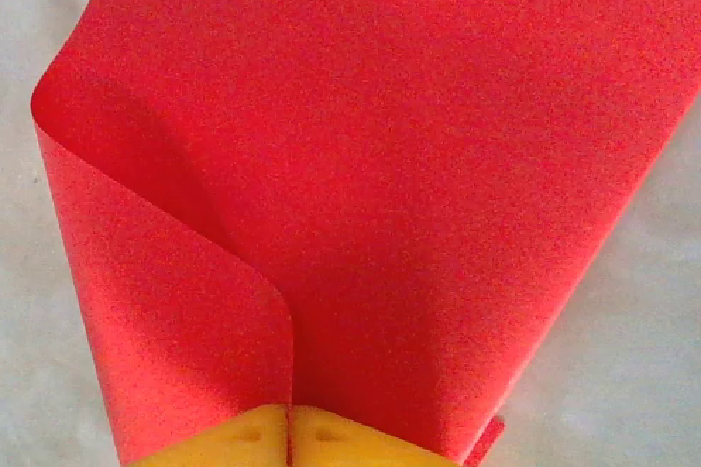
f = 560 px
Along the gripper's pointing direction, the sheet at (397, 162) lies ahead of the fingertips by 8 mm.
I need to move sideways to line up with the sheet, and the move is 16 mm to the right.
In the wrist view, the vertical jog that puts the tool tip in line with the sheet is 45 mm up.
